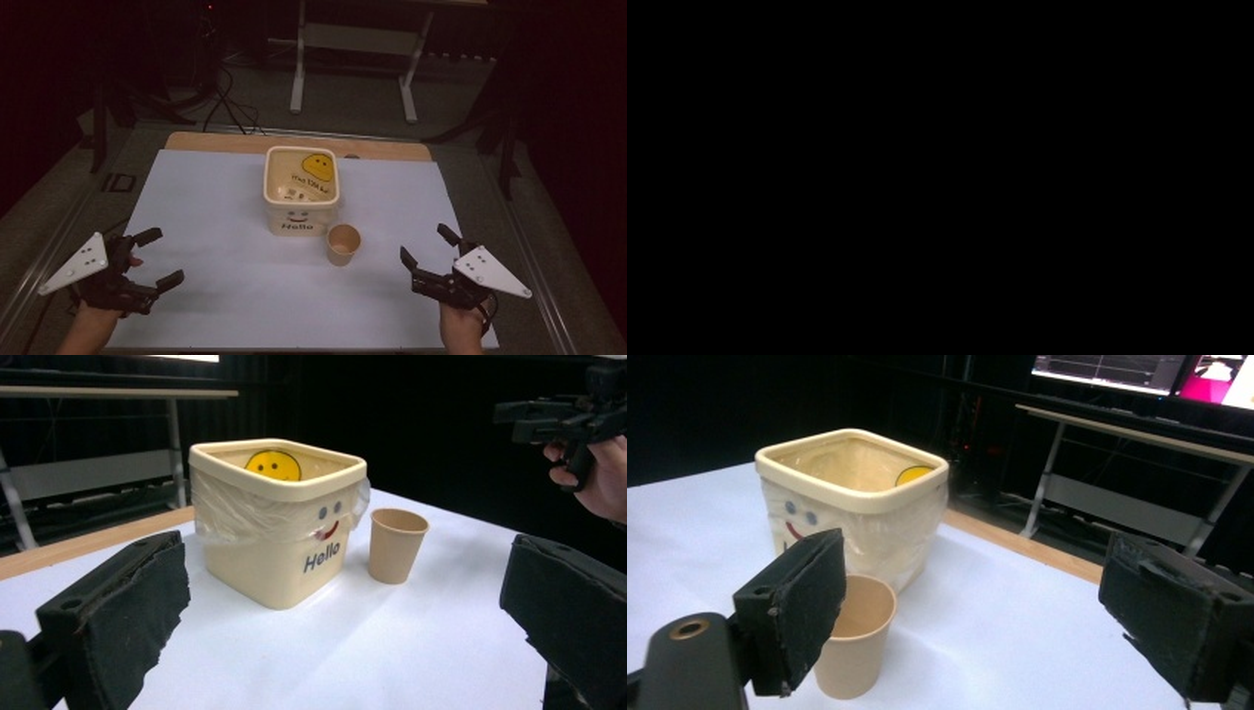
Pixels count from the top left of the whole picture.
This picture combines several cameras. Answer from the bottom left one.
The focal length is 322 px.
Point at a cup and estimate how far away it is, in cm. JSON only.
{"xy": [398, 546], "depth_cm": 38.5}
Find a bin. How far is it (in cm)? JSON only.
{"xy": [277, 528], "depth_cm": 30.4}
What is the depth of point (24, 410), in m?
1.490
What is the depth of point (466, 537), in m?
0.570
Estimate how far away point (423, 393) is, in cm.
94.8
